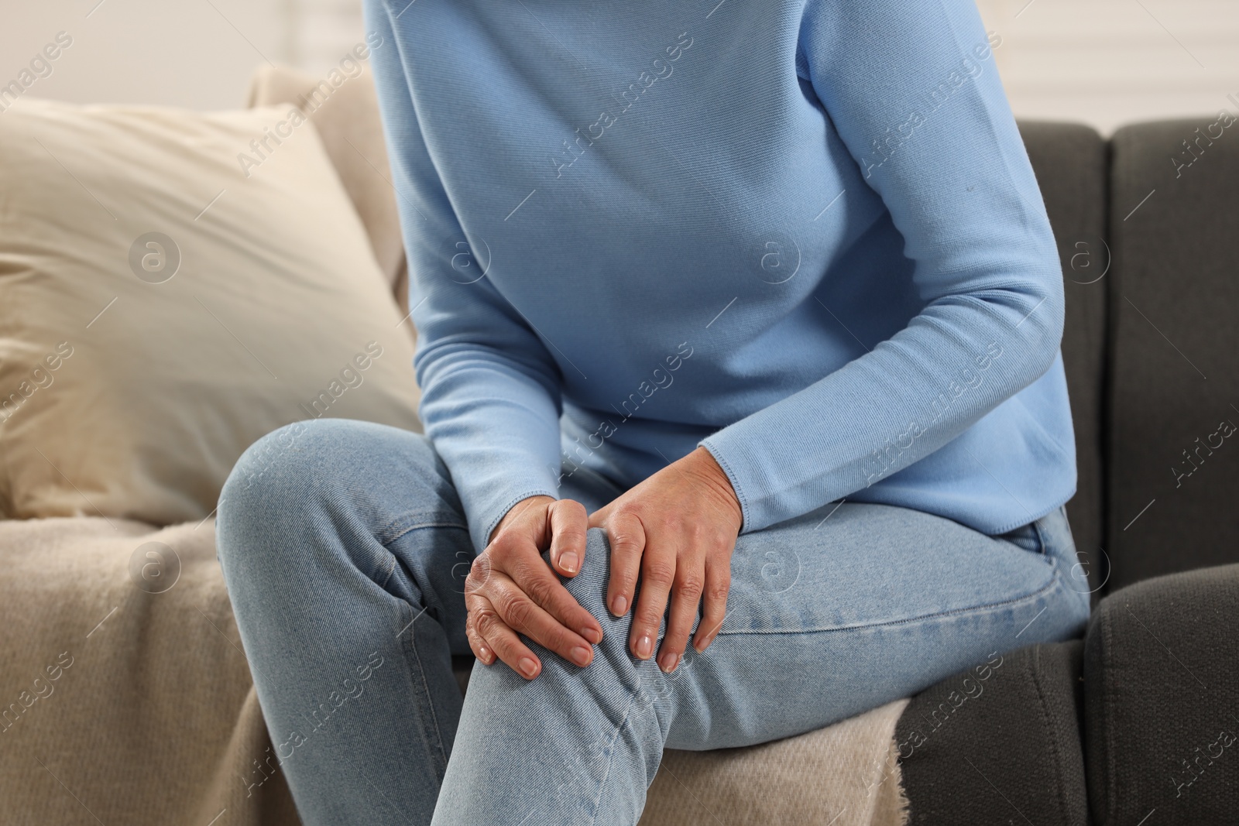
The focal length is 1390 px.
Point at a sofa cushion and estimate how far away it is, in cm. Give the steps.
Position in the image: (1086, 310)
Edge pixels: (1067, 124), (1096, 588)
Size in pixels = √((1096 − 1067)² + (588 − 124)²) = 465 px
True size ≈ 42.0 cm
Distance = focal length × true size ÷ size in pixels = 1390 × 42.0 ÷ 465 = 125.5 cm
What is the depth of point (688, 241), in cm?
88.2
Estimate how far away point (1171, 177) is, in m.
1.23
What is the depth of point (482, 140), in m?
0.93
